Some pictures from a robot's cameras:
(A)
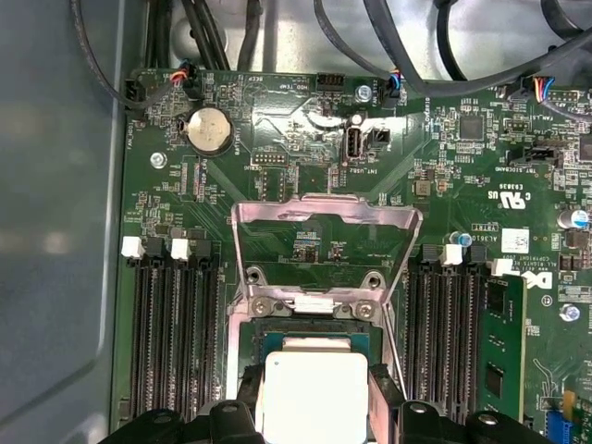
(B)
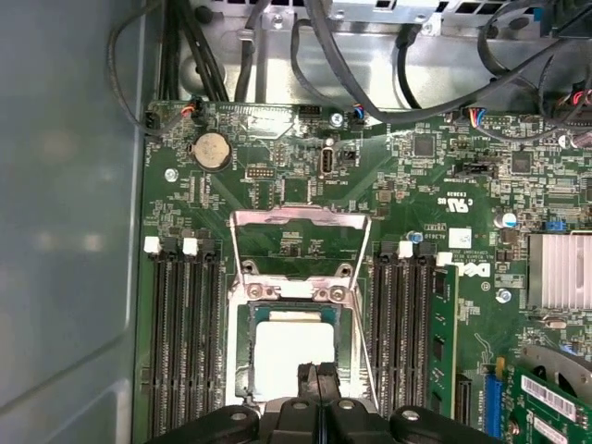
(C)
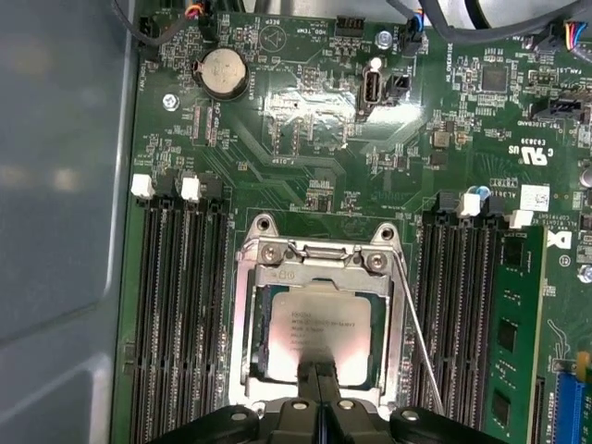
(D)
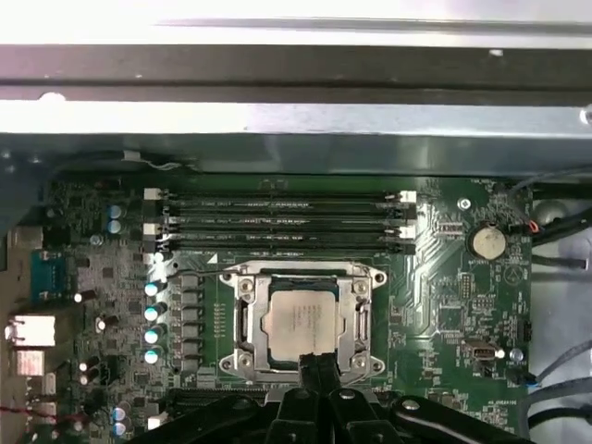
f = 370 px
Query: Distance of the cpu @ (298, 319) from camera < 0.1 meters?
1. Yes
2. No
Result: 2. No
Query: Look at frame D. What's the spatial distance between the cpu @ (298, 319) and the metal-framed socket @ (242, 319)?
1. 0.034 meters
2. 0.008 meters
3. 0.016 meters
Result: 1. 0.034 meters
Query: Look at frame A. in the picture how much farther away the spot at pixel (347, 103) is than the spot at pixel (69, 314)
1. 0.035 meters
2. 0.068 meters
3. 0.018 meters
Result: 1. 0.035 meters
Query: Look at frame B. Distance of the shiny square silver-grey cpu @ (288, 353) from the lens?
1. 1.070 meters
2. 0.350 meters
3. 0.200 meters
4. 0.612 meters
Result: 3. 0.200 meters
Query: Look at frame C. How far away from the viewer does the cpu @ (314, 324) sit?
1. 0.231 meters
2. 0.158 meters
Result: 2. 0.158 meters
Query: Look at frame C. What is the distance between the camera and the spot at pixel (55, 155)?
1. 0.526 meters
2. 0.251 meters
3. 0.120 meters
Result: 3. 0.120 meters
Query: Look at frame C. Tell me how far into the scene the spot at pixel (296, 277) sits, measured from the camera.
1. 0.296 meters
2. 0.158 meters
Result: 2. 0.158 meters
